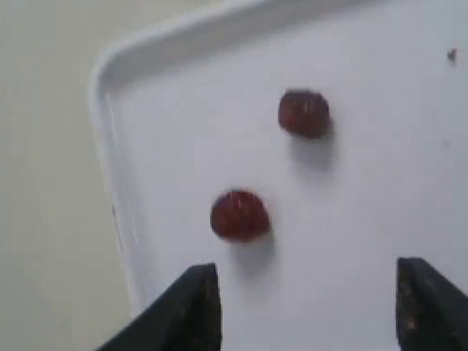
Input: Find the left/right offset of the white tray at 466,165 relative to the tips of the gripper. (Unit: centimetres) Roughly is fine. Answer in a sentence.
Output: Compared with the fingertips, the white tray at 466,165 sits off to the side by 7 cm to the right.
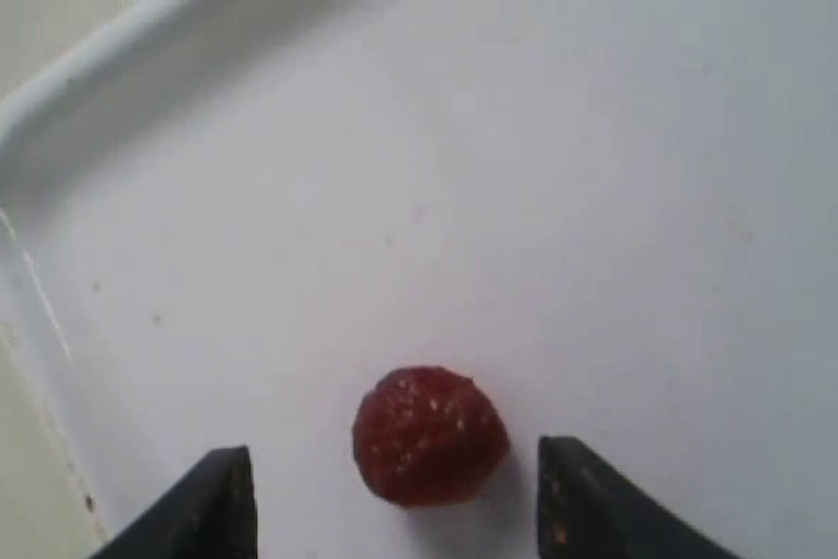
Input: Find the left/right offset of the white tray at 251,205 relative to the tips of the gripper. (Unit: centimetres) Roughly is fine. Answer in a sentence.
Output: Compared with the fingertips, the white tray at 251,205 sits off to the side by 3 cm to the left.
